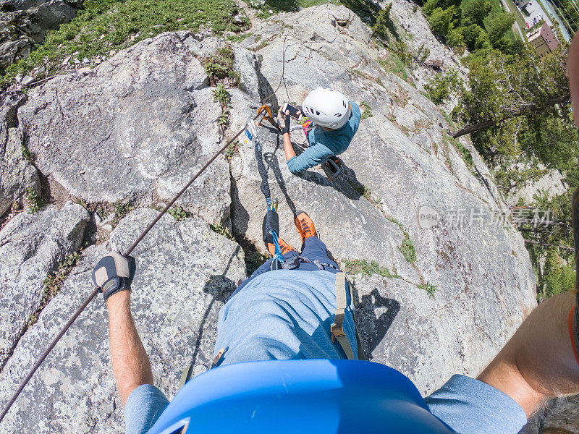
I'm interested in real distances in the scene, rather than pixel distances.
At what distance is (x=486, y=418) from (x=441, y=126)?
12.5 metres

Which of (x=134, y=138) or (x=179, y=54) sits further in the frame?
(x=179, y=54)

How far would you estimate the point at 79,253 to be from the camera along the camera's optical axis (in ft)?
13.3

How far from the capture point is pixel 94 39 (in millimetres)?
7137

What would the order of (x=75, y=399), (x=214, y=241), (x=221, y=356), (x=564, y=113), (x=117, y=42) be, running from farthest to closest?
(x=564, y=113) > (x=117, y=42) > (x=214, y=241) > (x=75, y=399) > (x=221, y=356)

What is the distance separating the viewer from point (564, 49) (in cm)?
1198

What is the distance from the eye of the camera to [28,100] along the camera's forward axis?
16.1 ft

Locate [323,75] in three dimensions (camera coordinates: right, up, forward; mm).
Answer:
(1014, 4173, 8523)

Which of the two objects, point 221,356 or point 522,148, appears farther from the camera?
point 522,148

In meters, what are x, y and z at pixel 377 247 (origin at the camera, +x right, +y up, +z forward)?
(1.75, -0.60, 5.75)

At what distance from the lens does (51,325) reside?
3.44 meters

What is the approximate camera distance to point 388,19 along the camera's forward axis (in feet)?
71.6

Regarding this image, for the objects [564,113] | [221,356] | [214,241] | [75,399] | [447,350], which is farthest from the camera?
[564,113]

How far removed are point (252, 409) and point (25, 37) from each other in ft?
32.5

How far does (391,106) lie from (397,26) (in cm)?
1976

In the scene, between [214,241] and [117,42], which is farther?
[117,42]

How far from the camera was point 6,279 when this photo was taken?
3600 mm

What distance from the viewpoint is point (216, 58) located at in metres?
6.01

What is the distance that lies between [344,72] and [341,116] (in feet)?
17.5

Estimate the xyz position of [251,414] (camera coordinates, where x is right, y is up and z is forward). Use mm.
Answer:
(-125, -652, 951)

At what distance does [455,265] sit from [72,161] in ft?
25.5

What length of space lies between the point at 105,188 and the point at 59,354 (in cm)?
234

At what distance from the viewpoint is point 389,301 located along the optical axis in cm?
520
